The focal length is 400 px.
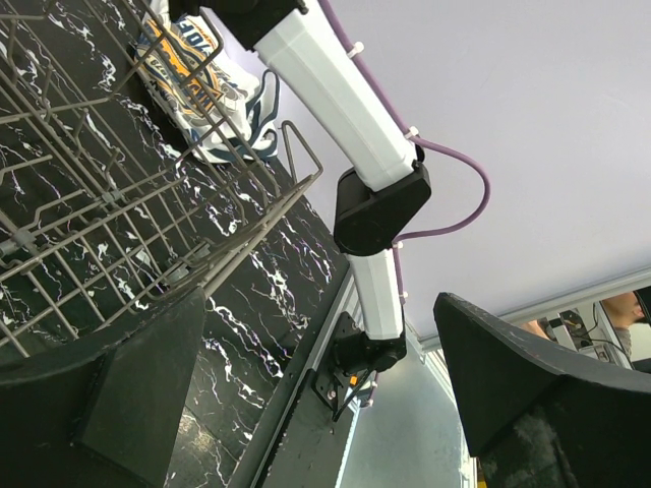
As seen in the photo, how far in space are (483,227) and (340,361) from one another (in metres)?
0.429

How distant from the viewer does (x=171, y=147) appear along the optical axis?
59.3cm

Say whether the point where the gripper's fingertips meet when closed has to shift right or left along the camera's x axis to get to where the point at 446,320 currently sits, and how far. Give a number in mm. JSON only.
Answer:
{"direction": "right", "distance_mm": 43}

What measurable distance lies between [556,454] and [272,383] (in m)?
0.525

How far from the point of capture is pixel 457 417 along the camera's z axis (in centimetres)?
100.8

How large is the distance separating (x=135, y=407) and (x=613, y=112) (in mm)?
847

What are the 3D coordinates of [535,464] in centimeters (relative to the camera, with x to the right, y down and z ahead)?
(4.3, 4.4, 8.0)

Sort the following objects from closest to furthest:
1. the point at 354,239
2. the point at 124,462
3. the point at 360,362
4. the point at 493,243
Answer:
the point at 124,462 < the point at 354,239 < the point at 360,362 < the point at 493,243

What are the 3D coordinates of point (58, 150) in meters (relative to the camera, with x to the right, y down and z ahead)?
(-0.304, -0.110, 0.444)

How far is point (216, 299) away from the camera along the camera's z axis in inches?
21.27

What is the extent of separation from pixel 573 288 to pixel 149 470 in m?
0.953

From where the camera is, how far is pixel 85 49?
0.540 m

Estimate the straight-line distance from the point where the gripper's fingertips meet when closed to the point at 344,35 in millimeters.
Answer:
286

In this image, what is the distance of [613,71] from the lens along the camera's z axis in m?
0.655

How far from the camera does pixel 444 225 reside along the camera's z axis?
87.0cm

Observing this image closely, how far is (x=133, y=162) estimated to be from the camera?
52.6 cm

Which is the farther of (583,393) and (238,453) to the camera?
(238,453)

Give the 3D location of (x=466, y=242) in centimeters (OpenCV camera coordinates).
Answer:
(30.7, -1.2, 87.5)

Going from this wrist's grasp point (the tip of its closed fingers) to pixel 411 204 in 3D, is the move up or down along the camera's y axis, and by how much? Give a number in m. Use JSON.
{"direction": "up", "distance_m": 0.063}

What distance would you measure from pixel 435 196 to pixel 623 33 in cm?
40.1

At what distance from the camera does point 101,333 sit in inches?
3.76

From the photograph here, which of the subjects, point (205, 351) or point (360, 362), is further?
point (360, 362)

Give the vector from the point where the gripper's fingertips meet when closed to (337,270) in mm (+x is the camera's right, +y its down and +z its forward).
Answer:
(23, 30, 689)

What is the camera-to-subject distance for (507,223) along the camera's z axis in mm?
829

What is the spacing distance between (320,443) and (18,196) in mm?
489

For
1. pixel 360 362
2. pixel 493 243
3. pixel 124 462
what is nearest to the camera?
pixel 124 462
